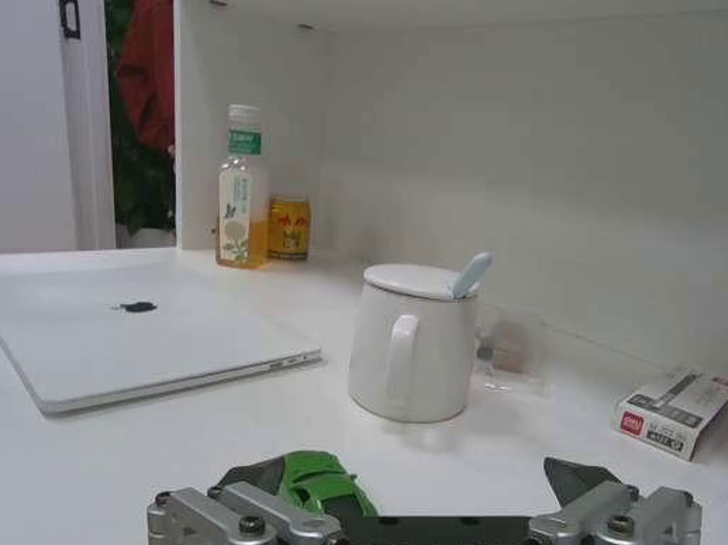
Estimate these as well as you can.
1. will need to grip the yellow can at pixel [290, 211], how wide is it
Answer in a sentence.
It's about 5.4 cm across.
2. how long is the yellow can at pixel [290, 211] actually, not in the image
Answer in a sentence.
I'd put the yellow can at pixel [290, 211] at 8.5 cm.
